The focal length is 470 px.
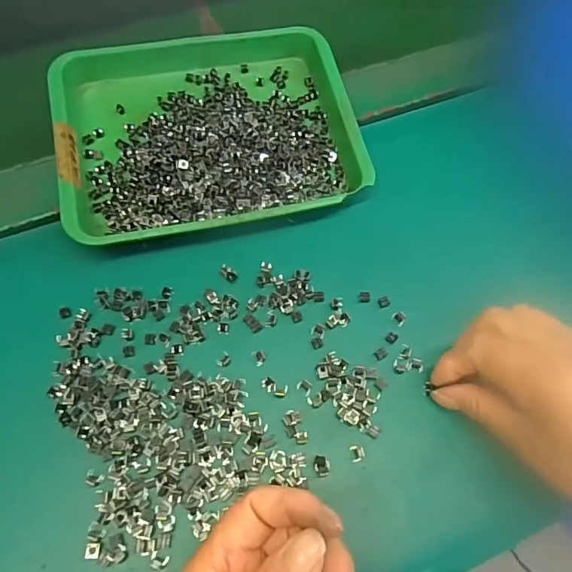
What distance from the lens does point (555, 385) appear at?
0.220 metres

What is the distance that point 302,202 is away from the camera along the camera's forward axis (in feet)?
1.070

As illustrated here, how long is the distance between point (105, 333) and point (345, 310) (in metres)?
0.155

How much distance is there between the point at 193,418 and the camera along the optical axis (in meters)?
0.272

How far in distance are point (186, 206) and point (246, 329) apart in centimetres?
9.7

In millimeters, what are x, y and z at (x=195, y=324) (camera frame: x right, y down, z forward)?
(-58, 24, 300)

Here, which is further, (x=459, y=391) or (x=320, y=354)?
(x=320, y=354)

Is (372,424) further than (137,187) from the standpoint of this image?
No

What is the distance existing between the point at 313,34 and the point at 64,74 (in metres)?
0.194

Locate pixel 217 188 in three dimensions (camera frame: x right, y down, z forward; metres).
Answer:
(-0.048, -0.069, 0.332)

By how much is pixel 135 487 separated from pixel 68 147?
22.9 cm

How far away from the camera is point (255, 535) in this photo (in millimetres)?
206

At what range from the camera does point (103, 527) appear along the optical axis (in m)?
0.244

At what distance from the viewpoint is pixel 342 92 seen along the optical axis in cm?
36.3

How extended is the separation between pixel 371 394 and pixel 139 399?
0.452ft

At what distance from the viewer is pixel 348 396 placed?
0.279 metres

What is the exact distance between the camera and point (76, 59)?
1.143ft

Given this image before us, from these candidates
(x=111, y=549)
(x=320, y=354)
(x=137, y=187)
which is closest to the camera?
(x=111, y=549)

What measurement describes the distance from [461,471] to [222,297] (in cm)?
17.6

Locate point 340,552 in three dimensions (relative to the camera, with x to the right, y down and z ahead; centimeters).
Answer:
(2.3, 11.2, 19.6)

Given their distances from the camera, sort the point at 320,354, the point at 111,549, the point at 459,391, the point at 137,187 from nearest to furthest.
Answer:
the point at 111,549
the point at 459,391
the point at 320,354
the point at 137,187

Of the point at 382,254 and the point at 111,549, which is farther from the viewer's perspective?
the point at 382,254

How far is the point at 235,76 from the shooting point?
0.384 metres
